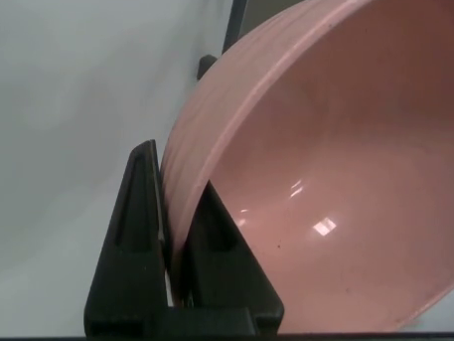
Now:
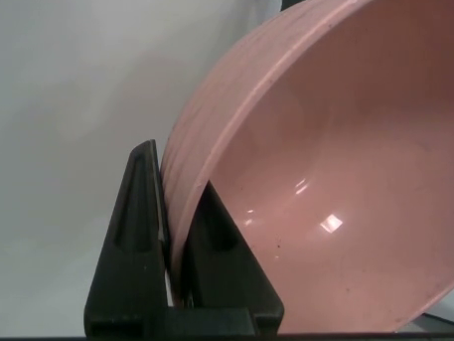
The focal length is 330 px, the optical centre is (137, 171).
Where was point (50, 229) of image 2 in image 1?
[16, 161]
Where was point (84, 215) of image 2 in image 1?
[49, 153]
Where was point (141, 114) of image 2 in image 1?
[103, 58]
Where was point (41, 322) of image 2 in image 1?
[2, 268]
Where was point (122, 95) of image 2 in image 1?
[87, 35]
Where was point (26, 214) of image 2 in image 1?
out of view
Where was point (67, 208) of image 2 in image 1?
[33, 141]
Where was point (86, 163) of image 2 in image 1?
[53, 97]
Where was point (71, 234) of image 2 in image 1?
[35, 171]
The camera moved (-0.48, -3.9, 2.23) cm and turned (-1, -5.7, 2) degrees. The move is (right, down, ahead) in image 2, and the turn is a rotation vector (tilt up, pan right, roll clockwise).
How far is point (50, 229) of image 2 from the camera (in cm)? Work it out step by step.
Same point in image 1: (16, 161)
Lens distortion: small
Corrected for the turn = (16, 161) rotated by (1, 5.7, -2) degrees = (52, 159)
Shift in y = 159 - 229 = -70 px
Pixels from centre = 159 - 171 = -12 px
Depth = (focal length * move down - pixels from centre * move ahead) / shift = (330 * (-3.9) - (-12) * 2.23) / (-70) = (-1287 - (-26.76)) / (-70) = -1260.24 / (-70) = 18.0 cm
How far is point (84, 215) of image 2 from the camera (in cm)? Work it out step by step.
Same point in image 1: (49, 153)
Lens distortion: small
Corrected for the turn = (49, 153) rotated by (1, 5.7, -2) degrees = (83, 150)
Shift in y = 150 - 215 = -65 px
Pixels from centre = 150 - 171 = -21 px
Depth = (focal length * move down - pixels from centre * move ahead) / shift = (330 * (-3.9) - (-21) * 2.23) / (-65) = (-1287 - (-46.83)) / (-65) = -1240.17 / (-65) = 19.1 cm
